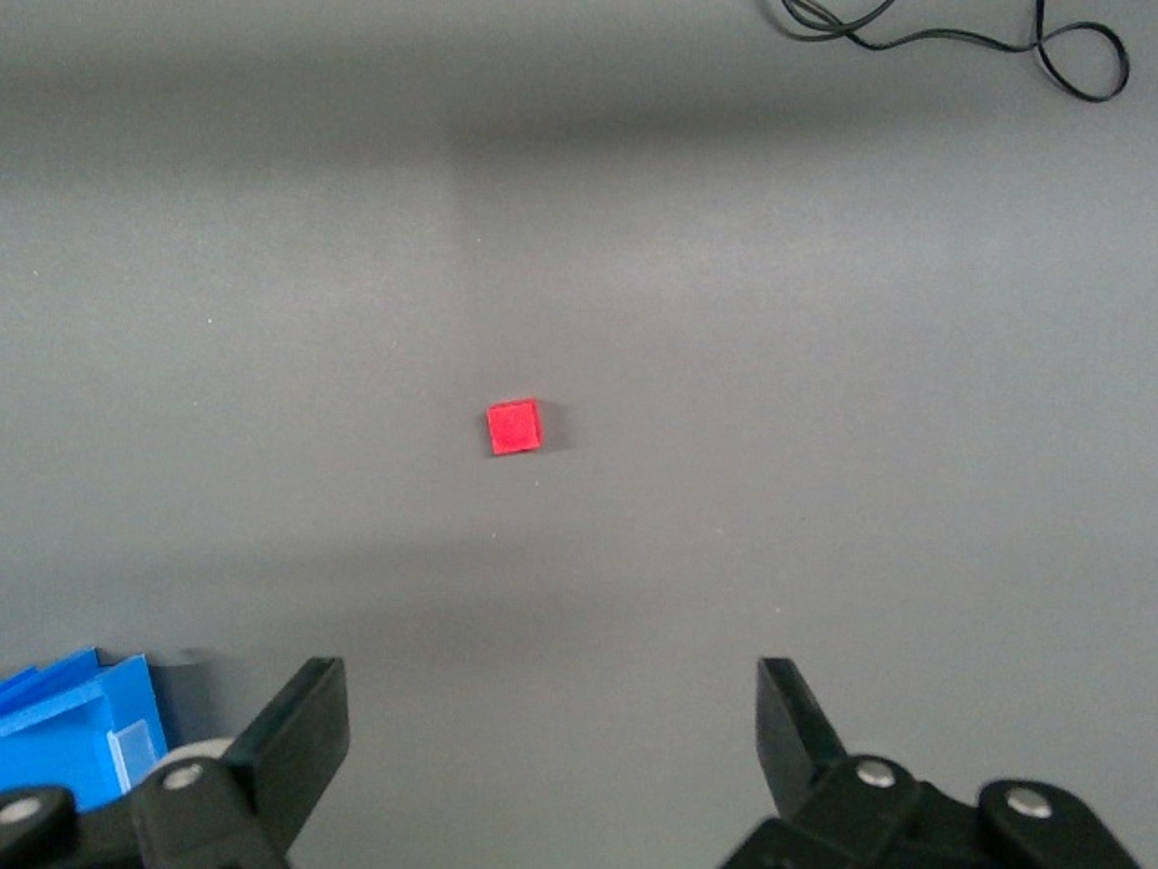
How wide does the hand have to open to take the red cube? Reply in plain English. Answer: roughly 41 millimetres
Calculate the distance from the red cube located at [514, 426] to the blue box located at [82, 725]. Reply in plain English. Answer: I'd say 414 millimetres.
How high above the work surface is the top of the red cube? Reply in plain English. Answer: Its top is 27 millimetres up.
